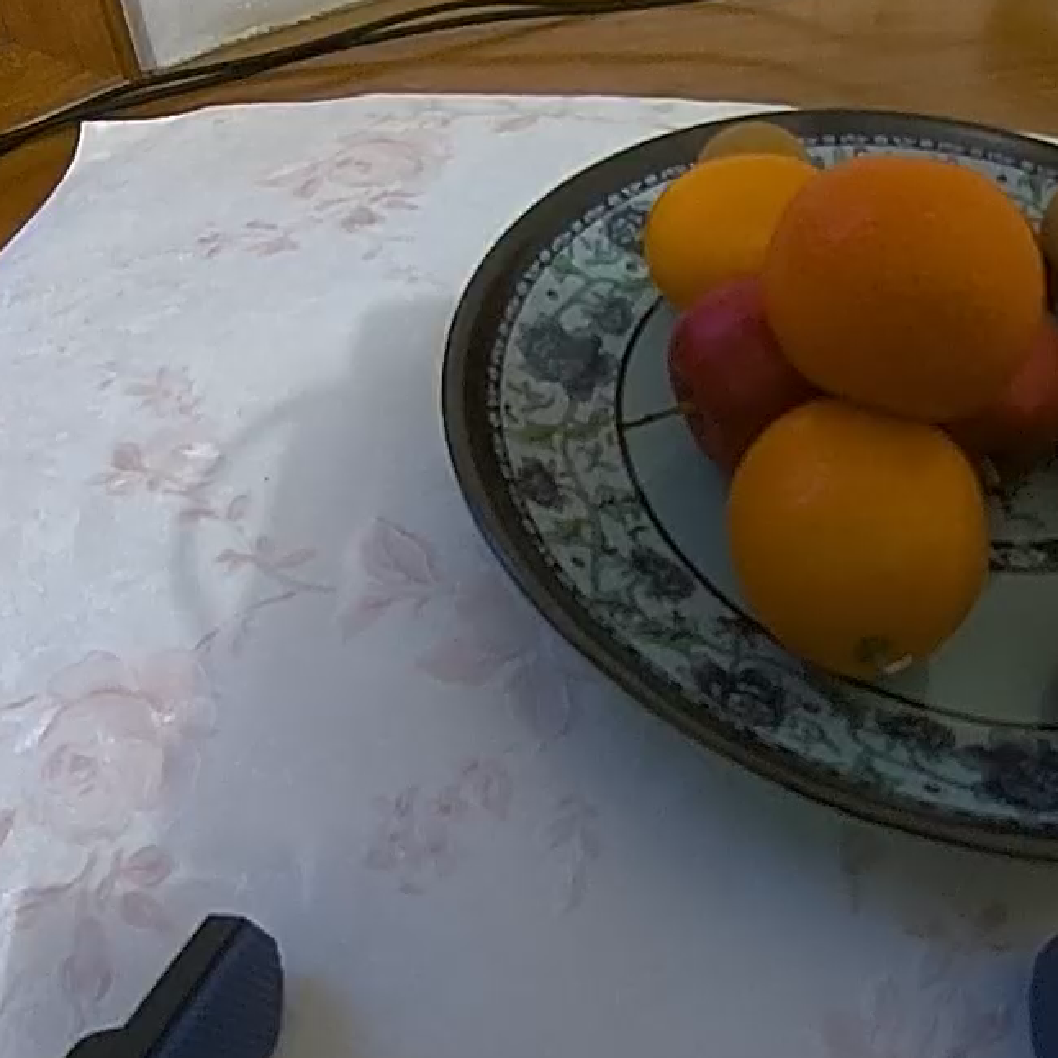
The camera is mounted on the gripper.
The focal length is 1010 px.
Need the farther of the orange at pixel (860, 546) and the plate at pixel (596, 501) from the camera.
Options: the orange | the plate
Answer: the plate
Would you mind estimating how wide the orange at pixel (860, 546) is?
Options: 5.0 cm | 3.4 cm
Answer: 3.4 cm
